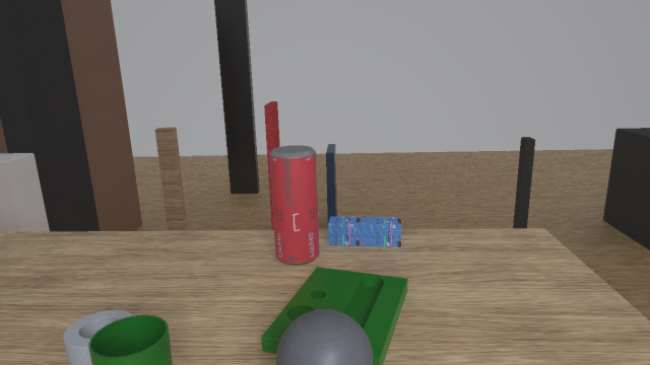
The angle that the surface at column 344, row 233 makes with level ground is 90 degrees.
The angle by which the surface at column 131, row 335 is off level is 89 degrees.
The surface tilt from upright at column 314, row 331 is 67 degrees.
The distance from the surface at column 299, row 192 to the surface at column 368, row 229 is 12 cm.
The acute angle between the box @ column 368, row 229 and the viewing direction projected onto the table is 82 degrees.
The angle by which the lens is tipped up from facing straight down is 75 degrees.
